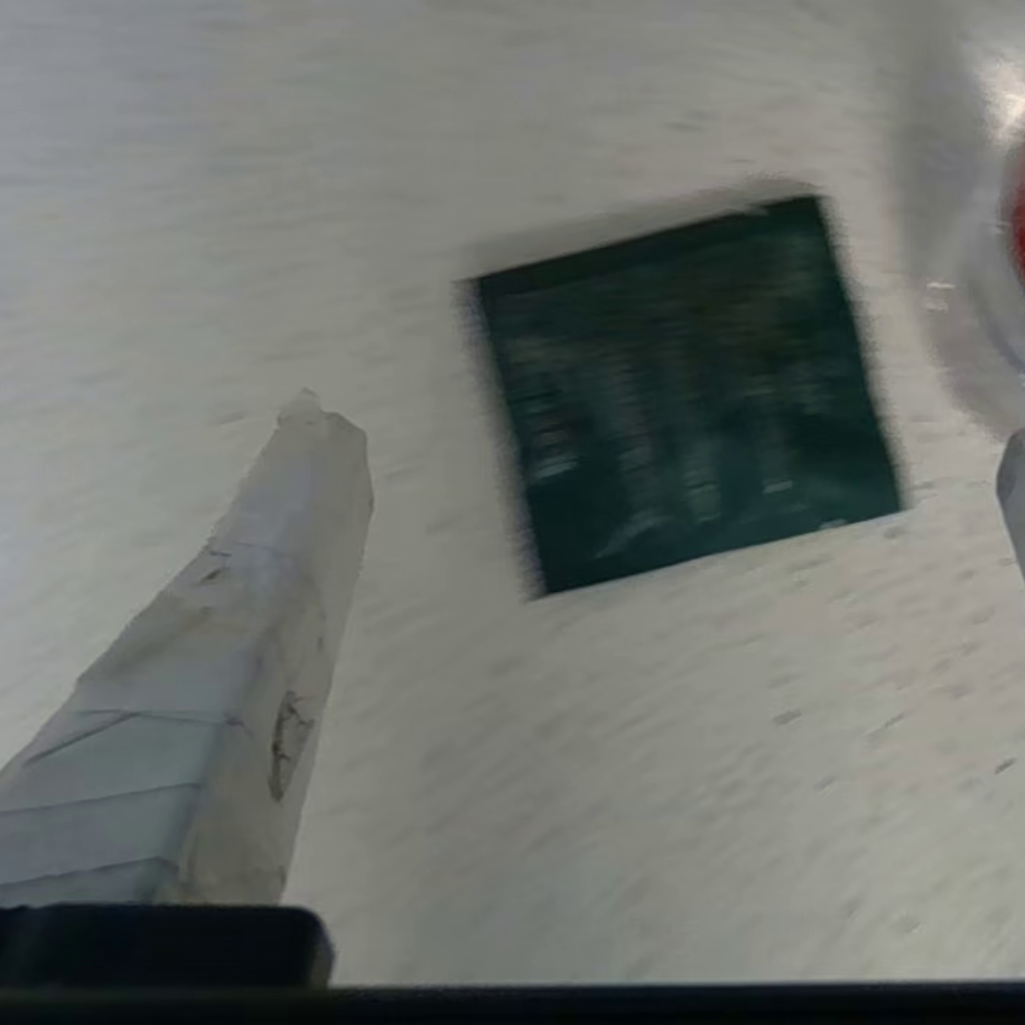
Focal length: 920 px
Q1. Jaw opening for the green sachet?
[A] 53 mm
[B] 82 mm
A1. B

